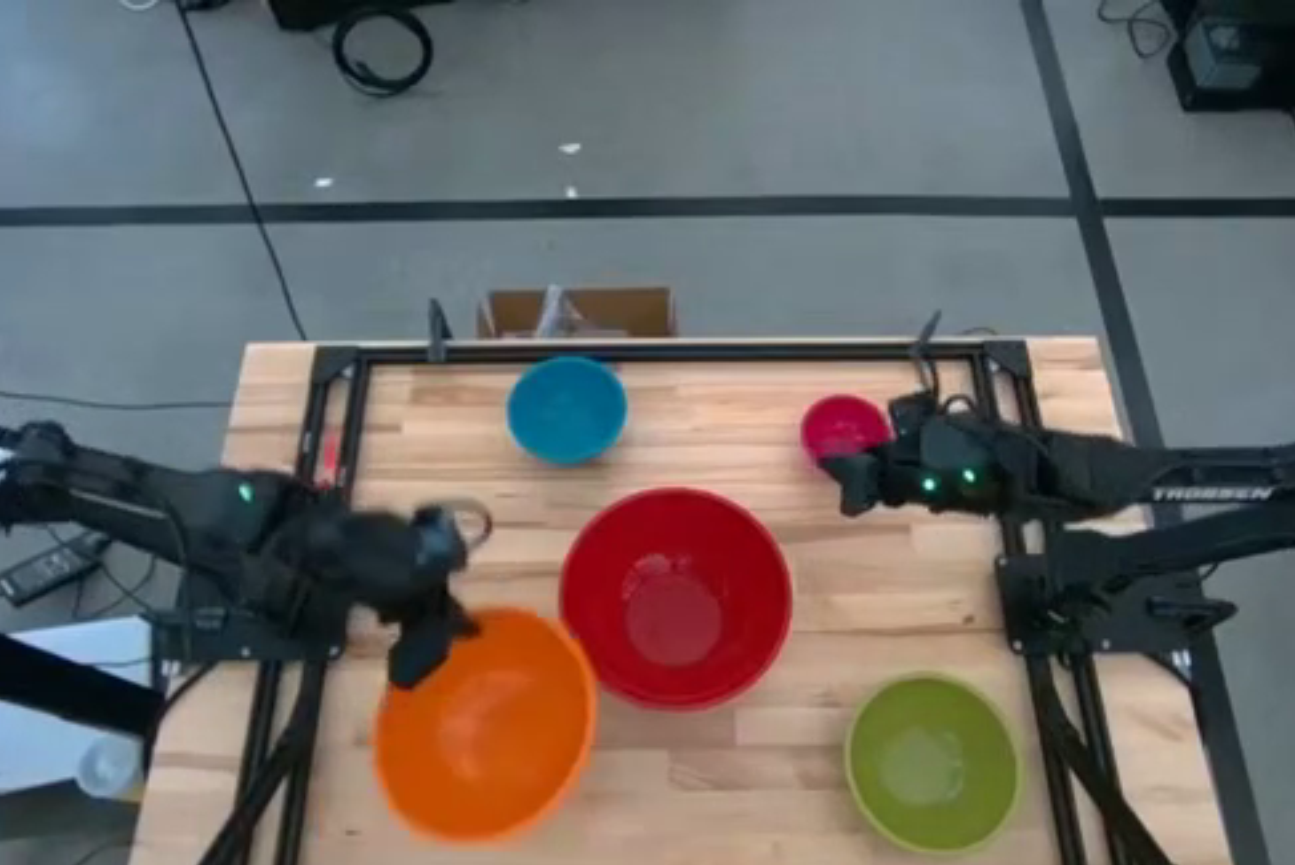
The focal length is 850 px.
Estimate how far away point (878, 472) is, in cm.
79.6
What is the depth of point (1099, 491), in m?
0.72
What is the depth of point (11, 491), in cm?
70.4
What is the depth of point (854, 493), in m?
0.79
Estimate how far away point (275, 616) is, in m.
0.90
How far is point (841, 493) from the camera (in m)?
0.80
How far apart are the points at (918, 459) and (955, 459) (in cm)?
10.2
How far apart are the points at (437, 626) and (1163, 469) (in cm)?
64.0
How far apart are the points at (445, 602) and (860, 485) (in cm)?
39.9
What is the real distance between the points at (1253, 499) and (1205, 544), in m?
0.12
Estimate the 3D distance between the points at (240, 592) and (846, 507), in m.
0.62
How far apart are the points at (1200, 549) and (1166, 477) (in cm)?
15.5
